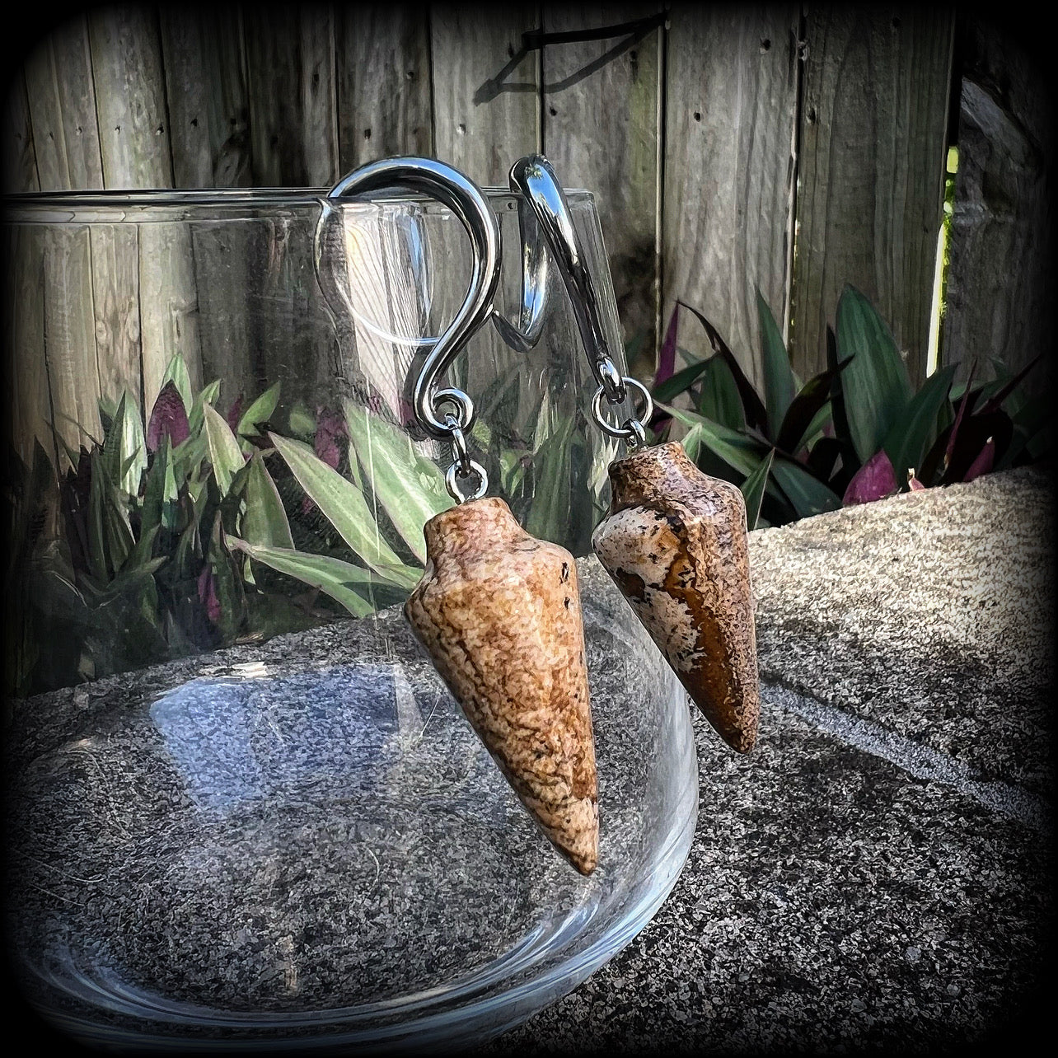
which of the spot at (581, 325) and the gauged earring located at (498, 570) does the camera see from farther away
It would be the spot at (581, 325).
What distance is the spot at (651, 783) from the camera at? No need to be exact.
Close to 19 centimeters.
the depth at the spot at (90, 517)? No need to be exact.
Looks like 19 centimeters.
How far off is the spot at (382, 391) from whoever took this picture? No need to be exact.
The depth is 19 centimeters.
